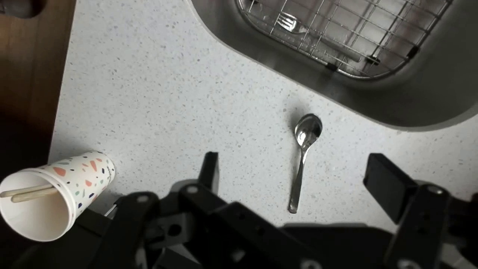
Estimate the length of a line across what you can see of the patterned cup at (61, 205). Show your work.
Physical size ≈ 8.2 cm
Endpoints: (50, 164), (68, 230)
Size in pixels = √((68 − 50)² + (230 − 164)²) = 68 px
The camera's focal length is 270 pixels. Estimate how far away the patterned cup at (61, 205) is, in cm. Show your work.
Distance = focal length × physical size / size in pixels = 270 × 8.2 / 68 = 32.6 cm
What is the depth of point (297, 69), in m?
0.448
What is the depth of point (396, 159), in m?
0.357
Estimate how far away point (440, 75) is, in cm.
42.9
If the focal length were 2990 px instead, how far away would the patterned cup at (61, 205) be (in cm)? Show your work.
Distance = focal length × physical size / size in pixels = 2990 × 8.2 / 68 = 360.6 cm
